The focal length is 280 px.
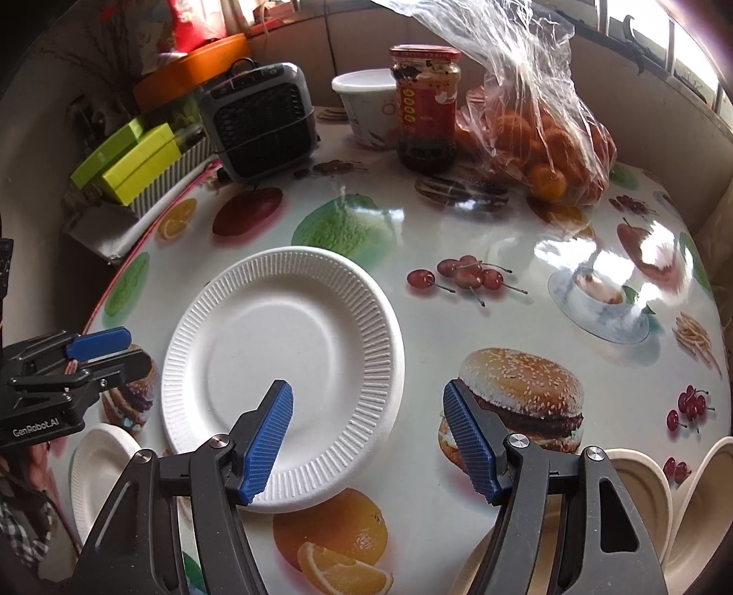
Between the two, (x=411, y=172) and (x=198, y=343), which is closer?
(x=198, y=343)

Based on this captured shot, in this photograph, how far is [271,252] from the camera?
19.7cm

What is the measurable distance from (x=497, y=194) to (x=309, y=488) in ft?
0.92

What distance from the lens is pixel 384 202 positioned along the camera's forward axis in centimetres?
24.2

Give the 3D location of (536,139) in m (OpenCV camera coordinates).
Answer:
(0.161, -0.162, 0.193)

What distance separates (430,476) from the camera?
130 millimetres

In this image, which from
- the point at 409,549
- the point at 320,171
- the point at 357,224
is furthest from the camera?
the point at 320,171

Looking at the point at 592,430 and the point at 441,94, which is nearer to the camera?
the point at 592,430

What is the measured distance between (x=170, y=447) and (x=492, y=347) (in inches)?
9.20

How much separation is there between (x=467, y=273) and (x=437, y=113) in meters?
0.15

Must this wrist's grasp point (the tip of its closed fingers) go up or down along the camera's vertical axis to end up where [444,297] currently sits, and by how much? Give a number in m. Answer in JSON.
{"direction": "up", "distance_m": 0.045}

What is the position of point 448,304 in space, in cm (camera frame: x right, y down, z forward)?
(5.5, -0.4, 18.1)

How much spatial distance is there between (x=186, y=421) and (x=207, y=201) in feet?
0.88

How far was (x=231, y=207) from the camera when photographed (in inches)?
10.96

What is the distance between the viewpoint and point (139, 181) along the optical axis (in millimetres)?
329

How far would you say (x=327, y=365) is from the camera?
164 millimetres

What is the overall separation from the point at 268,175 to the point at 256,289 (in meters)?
0.18

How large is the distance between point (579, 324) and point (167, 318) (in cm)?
33.5

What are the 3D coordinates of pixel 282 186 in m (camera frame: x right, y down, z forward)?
(-0.093, -0.138, 0.282)

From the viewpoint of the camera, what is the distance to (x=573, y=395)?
0.448ft

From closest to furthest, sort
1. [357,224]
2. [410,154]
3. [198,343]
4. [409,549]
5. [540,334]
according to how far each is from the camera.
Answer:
[409,549]
[540,334]
[198,343]
[357,224]
[410,154]

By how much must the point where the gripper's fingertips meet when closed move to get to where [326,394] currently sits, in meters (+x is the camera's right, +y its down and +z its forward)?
(-0.024, 0.011, 0.027)

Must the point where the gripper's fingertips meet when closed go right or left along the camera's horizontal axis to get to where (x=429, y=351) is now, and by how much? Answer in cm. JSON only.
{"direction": "right", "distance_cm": 3.7}

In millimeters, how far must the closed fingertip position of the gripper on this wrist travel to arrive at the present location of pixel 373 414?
17

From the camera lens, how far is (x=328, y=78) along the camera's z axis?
0.42 m

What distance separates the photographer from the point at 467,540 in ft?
0.35

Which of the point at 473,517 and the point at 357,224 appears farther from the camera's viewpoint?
the point at 357,224
